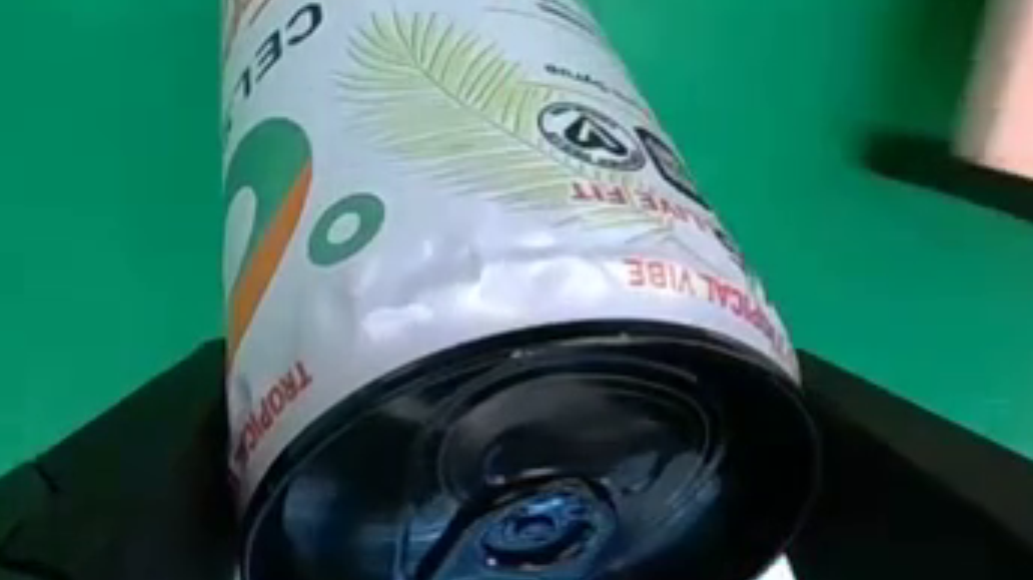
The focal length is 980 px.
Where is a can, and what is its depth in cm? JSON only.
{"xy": [524, 437], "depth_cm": 8.2}
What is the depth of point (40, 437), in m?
0.27
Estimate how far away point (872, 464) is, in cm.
8.2
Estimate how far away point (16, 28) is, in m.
0.24
